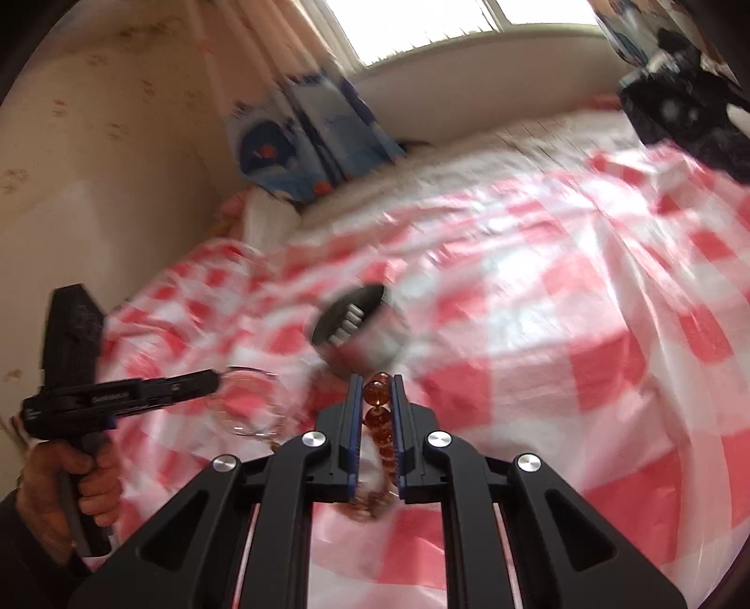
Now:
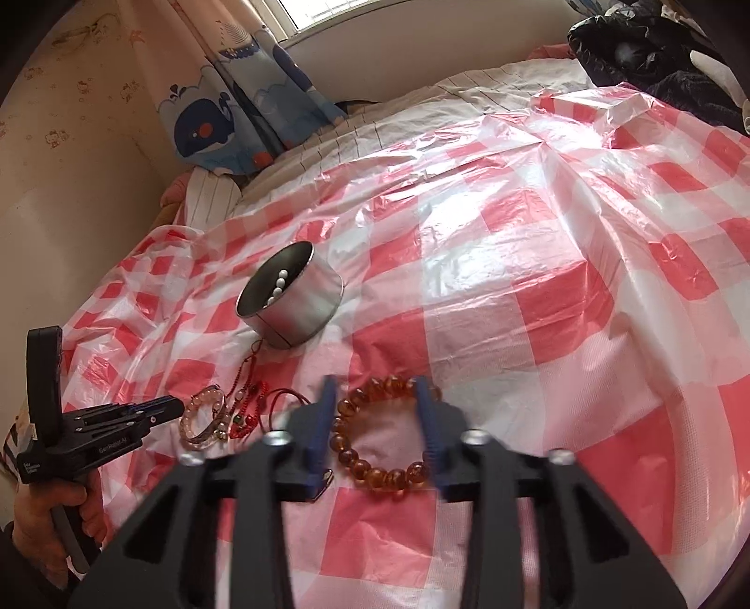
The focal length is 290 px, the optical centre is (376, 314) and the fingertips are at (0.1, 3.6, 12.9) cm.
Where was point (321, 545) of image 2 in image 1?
[380, 558]
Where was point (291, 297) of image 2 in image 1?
[366, 334]
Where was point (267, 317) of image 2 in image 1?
[343, 351]
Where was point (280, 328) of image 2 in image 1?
[352, 361]
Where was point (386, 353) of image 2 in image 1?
[455, 394]
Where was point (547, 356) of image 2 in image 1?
[590, 406]
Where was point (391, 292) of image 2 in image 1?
[459, 341]
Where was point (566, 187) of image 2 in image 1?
[616, 257]
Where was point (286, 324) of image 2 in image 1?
[358, 359]
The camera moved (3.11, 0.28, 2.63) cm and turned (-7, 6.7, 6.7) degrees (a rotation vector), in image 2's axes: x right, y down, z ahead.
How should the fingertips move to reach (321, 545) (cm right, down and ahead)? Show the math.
Match in image 1: (380, 558)
Lens distortion: too large to triangulate
Depth ~ 11.6 cm
Right of the camera ~ -2.9 cm
Down from the camera ~ 12.3 cm
Offset = (right, down, depth) - fingertips = (-2.9, 12.3, 11.6) - (0.1, 3.6, 12.9) = (-3.0, 8.7, -1.3) cm
Between the fingers? no
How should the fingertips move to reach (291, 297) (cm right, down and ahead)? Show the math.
Match in image 1: (366, 334)
Lens distortion: too large to triangulate
Depth ~ 22.9 cm
Right of the camera ~ -7.0 cm
Down from the camera ~ -1.4 cm
Offset = (right, down, depth) - fingertips = (-7.0, -1.4, 22.9) - (0.1, 3.6, 12.9) = (-7.1, -5.0, 10.0) cm
Between the fingers? no
